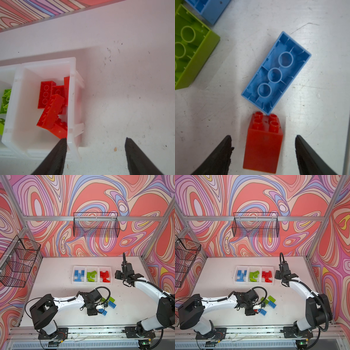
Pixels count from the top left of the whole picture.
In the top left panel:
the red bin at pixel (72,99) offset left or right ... left: 3.7 centimetres
